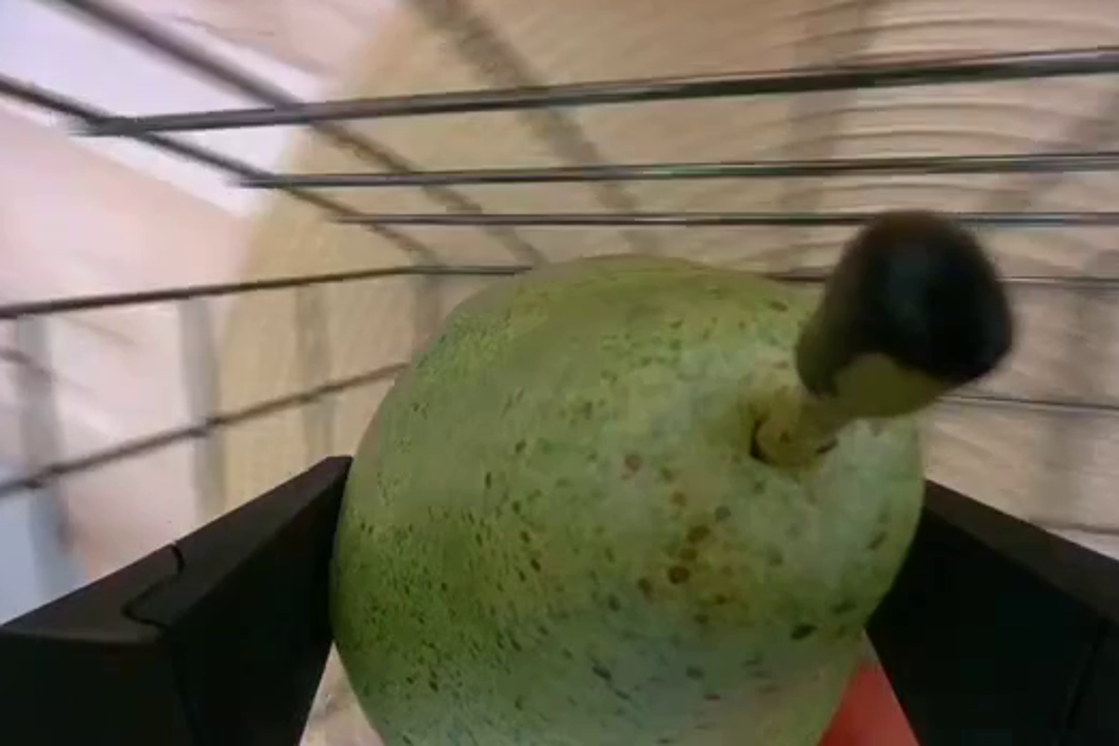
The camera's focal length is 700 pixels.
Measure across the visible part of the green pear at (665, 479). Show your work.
Real size: about 6.3 cm
Endpoints: (350, 479), (922, 479)
Apparent size = 922 - 350 = 572 px
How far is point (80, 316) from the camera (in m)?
0.225
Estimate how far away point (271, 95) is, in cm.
18.6
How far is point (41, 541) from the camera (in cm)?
23.9
